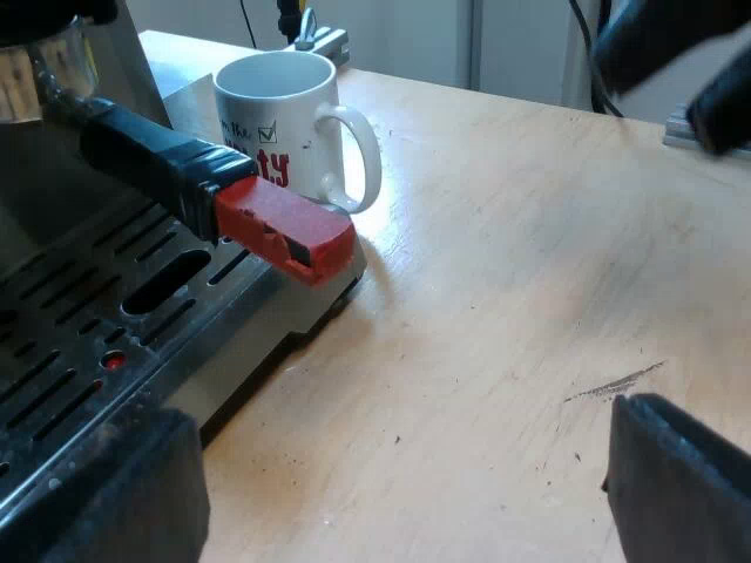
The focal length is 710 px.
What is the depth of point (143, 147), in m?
0.266
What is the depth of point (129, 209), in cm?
41.4
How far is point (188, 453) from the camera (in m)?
0.113
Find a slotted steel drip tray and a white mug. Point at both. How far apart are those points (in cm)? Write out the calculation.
Slotted steel drip tray: at (134, 304), depth: about 35.3 cm
White mug: at (290, 135), depth: about 45.3 cm
Gap across the image: about 12.4 cm
Depth gap = 45.3 - 35.3 = 10.0 cm
Straight-line distance = sqrt(gap across the image^2 + depth gap^2) = sqrt(12.4^2 + 10.0^2) = 15.9 cm
